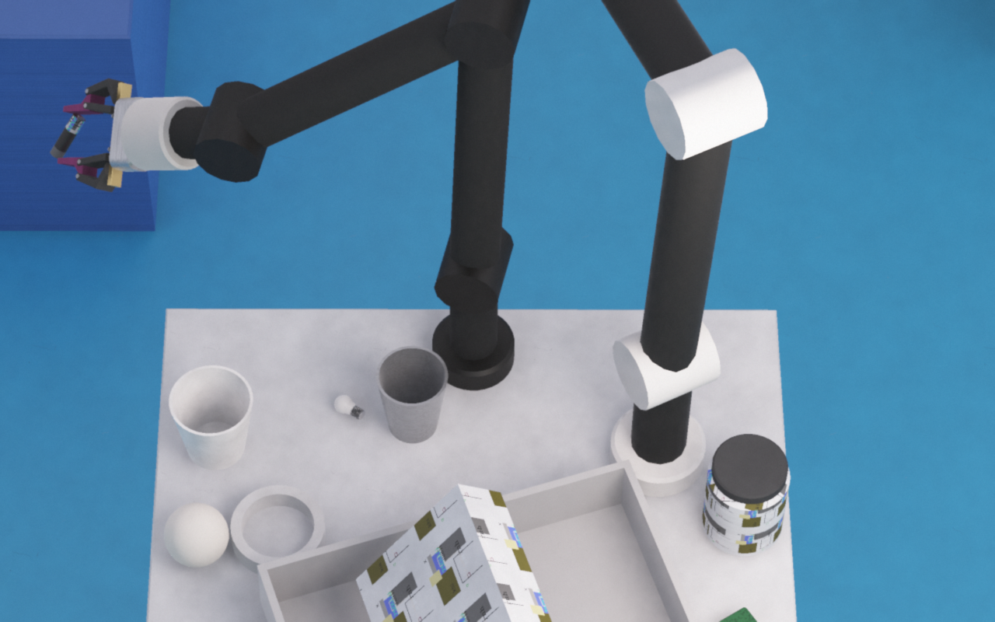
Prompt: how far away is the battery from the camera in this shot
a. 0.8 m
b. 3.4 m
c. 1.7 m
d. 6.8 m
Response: b. 3.4 m

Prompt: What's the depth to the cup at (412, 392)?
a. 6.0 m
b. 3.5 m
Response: b. 3.5 m

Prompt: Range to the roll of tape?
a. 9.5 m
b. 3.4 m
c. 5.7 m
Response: b. 3.4 m

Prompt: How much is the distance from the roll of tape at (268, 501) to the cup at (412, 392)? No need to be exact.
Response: 0.2 m.

